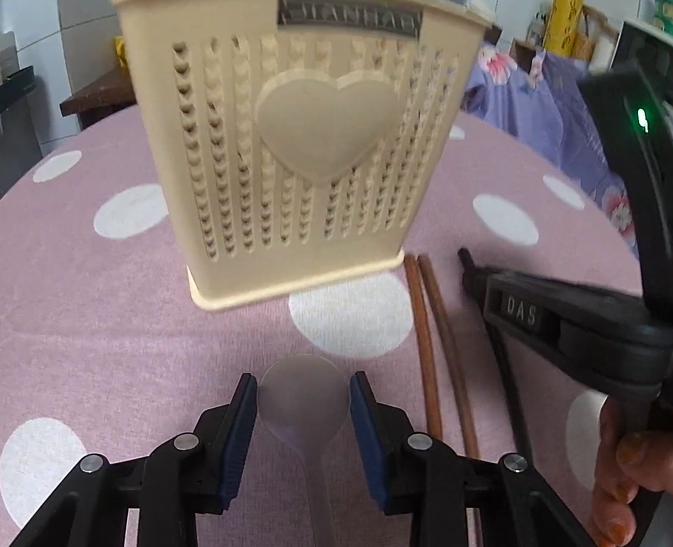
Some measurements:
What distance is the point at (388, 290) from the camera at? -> 0.19 metres
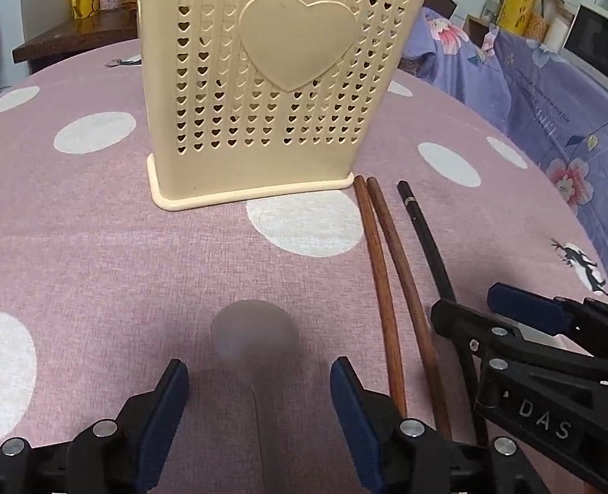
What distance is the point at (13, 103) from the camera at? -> 0.24 metres
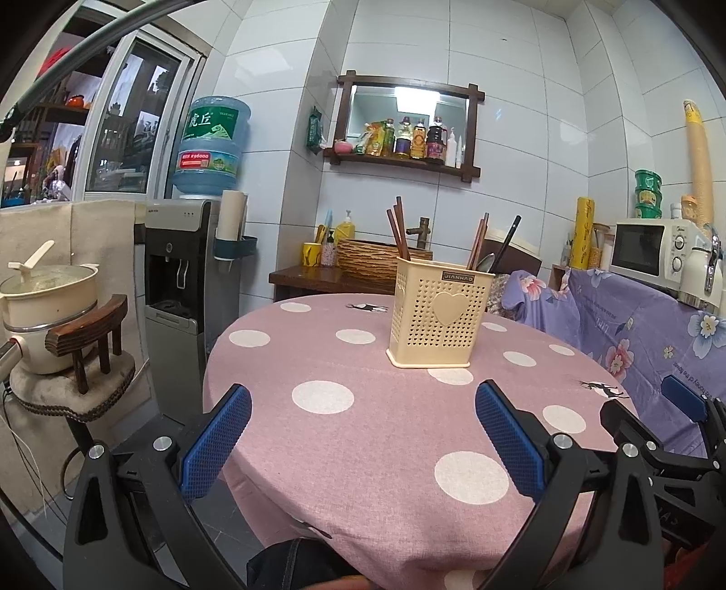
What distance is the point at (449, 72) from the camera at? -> 1.07 metres
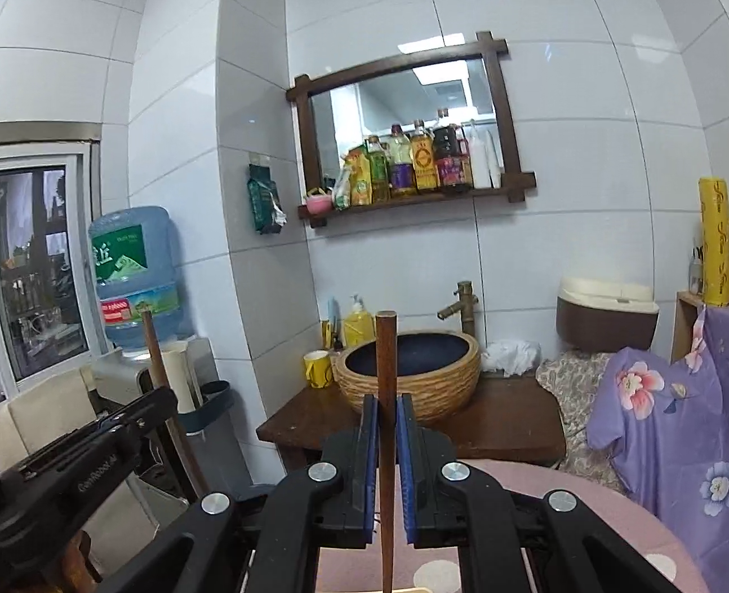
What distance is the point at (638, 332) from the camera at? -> 0.68 metres
